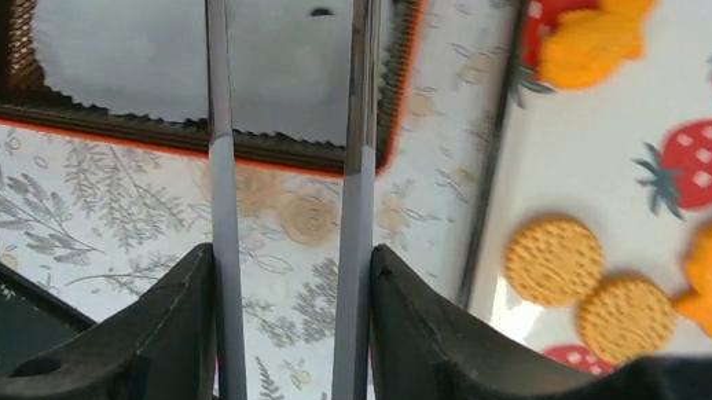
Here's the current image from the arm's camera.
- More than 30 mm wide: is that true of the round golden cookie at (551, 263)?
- Yes.
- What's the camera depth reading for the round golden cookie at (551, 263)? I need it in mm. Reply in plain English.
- Its depth is about 300 mm.
